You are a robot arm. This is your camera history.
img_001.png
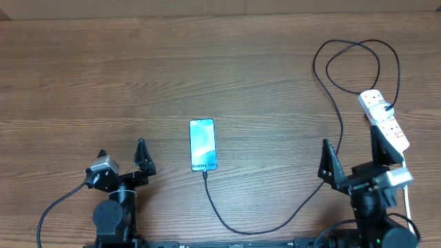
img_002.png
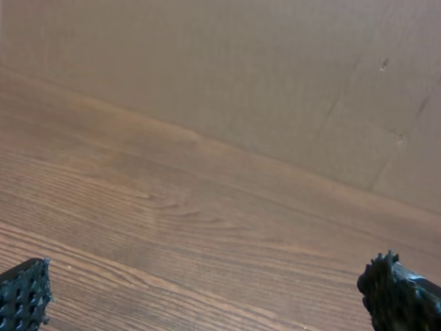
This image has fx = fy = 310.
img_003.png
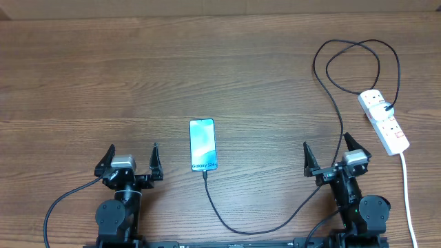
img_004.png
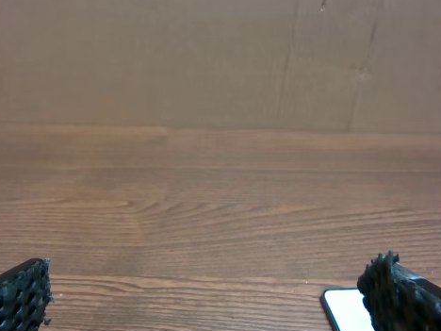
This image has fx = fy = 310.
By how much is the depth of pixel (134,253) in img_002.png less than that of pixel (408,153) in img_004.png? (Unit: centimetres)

25.7cm

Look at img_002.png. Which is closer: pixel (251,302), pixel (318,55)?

pixel (251,302)

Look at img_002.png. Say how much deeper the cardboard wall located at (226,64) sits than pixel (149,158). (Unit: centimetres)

9.3cm

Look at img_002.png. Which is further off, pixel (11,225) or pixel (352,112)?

pixel (352,112)

